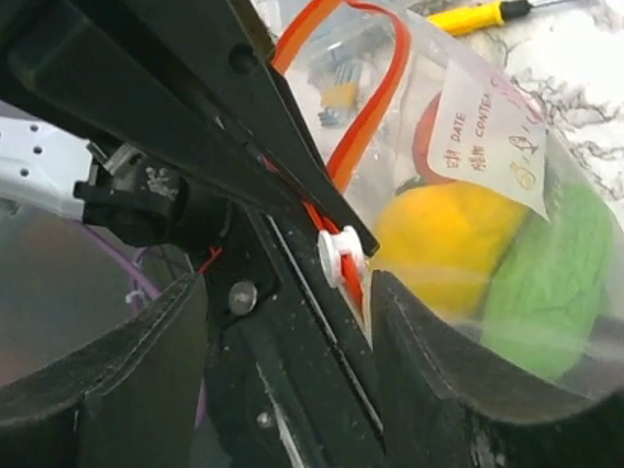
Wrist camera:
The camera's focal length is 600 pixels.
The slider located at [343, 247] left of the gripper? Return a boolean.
false

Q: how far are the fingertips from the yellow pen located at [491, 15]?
roughly 36.6 centimetres

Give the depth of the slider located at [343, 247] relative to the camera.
roughly 19.1 centimetres

